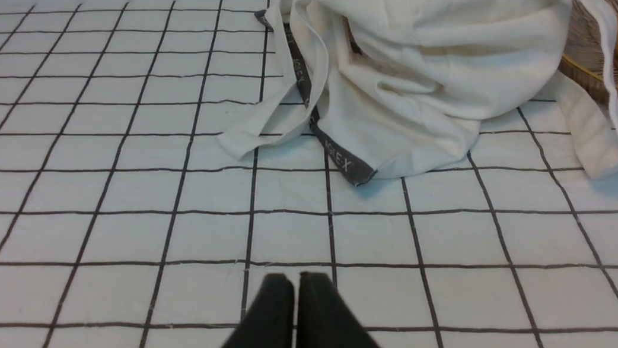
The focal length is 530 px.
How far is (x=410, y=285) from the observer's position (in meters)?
0.28

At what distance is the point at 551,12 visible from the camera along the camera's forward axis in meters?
0.36

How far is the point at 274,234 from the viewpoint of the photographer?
0.31m

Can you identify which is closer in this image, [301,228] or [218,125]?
[301,228]

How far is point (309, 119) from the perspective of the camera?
0.38 metres

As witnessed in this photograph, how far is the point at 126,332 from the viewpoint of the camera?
0.26 m

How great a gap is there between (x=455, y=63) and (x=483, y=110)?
0.04m

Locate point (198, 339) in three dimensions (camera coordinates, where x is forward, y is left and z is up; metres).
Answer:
(0.259, 0.054, -0.081)

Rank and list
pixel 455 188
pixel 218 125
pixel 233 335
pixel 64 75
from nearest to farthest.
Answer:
pixel 233 335, pixel 455 188, pixel 218 125, pixel 64 75

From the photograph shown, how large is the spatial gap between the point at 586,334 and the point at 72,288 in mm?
261

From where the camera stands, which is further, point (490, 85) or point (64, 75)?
point (64, 75)

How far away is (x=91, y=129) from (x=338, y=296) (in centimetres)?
32.9

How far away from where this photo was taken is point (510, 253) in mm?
303

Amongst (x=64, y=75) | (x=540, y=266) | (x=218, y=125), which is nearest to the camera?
(x=540, y=266)

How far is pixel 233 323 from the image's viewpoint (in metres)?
0.27

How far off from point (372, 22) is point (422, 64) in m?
0.04

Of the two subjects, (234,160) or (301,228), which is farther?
(234,160)

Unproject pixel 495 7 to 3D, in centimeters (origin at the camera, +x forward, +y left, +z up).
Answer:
(35.5, -12.0, 10.8)

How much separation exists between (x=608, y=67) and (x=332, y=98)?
161 millimetres

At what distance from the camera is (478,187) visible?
13.42 inches

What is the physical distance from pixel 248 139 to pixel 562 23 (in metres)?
0.22

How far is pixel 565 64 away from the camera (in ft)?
1.31

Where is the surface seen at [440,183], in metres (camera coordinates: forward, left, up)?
(0.343, -0.083, -0.006)
